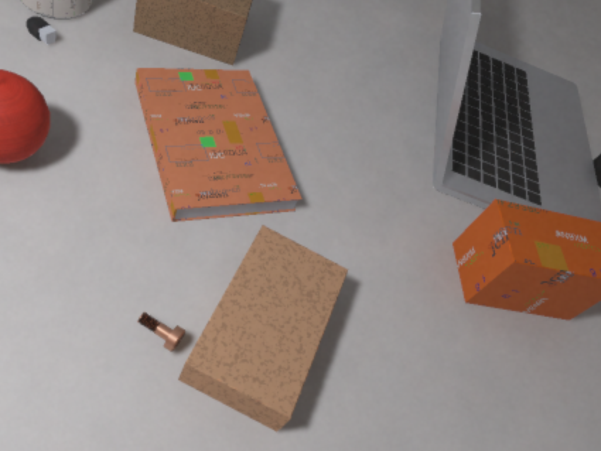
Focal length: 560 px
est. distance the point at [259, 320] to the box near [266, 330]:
9 millimeters
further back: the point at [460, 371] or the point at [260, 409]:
the point at [460, 371]
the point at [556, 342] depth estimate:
549 millimeters
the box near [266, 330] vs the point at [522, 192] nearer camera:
the box near [266, 330]
